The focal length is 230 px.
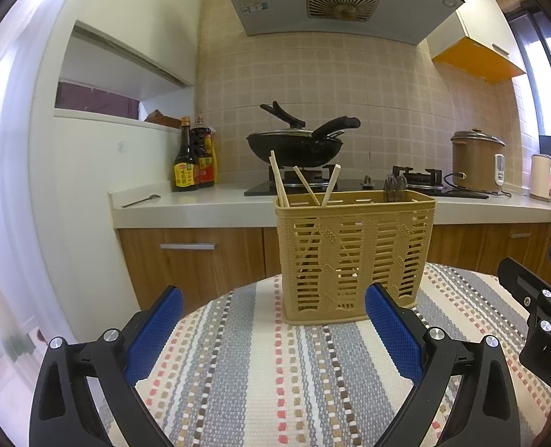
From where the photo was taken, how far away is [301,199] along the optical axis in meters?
0.280

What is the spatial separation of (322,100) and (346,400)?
1037 mm

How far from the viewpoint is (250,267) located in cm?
48.6

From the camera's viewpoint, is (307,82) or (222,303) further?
(307,82)

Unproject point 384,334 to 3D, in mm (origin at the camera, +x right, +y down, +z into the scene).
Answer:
(46, 47, 80)

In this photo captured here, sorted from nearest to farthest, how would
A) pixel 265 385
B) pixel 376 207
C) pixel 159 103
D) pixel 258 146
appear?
pixel 265 385 → pixel 376 207 → pixel 258 146 → pixel 159 103

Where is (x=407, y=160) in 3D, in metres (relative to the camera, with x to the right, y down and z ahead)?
(0.628, -0.301, 0.918)

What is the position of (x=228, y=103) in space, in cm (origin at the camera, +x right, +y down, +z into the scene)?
(-21.7, -55.7, 93.6)

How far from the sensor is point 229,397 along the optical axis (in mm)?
155

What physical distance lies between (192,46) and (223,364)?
122.7 centimetres

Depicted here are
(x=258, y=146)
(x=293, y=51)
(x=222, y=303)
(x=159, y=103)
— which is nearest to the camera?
(x=222, y=303)

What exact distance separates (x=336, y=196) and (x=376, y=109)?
864 millimetres

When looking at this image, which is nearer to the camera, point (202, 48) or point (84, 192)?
point (84, 192)

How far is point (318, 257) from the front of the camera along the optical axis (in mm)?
226

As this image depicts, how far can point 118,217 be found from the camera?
47.8 cm

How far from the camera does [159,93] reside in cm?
89.0

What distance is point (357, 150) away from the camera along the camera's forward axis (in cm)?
93.7

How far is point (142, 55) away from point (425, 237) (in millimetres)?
885

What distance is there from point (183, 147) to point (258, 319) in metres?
0.682

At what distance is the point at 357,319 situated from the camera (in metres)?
0.244

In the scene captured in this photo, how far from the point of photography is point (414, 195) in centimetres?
25.8

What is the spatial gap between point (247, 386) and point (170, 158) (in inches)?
32.08
